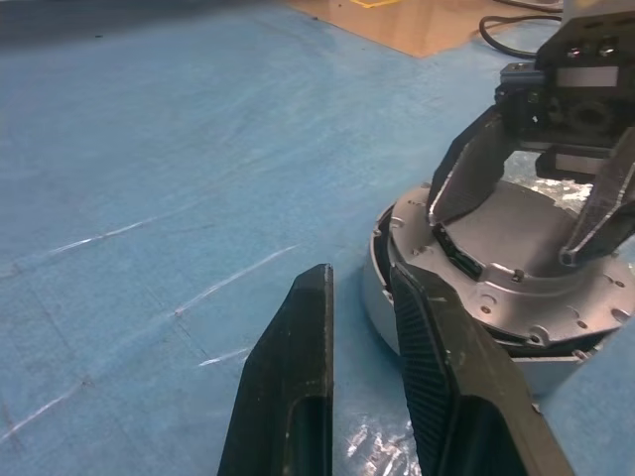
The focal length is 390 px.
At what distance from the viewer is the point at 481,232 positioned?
149 mm

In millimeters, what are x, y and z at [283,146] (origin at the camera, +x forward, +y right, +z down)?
(264, -25, -65)

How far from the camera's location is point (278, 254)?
0.193 m

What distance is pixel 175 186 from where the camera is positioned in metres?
0.223

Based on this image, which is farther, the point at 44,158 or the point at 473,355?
the point at 44,158

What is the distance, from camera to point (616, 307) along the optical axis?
0.132 meters

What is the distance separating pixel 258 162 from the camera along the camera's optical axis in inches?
9.75

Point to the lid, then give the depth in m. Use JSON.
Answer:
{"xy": [516, 262], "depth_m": 0.138}

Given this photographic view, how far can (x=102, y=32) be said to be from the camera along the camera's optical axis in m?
0.396

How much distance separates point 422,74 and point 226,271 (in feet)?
1.000

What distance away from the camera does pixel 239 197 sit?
0.723 feet

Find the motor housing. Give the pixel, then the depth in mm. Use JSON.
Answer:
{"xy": [380, 314], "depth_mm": 154}

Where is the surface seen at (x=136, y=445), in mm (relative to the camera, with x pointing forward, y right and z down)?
(127, -60, 67)

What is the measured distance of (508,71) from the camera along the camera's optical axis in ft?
0.529

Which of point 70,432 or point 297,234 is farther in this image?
point 297,234

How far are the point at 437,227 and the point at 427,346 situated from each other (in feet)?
0.283

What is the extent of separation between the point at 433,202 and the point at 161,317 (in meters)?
0.119

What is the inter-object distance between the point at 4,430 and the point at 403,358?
0.133 m

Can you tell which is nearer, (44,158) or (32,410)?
(32,410)
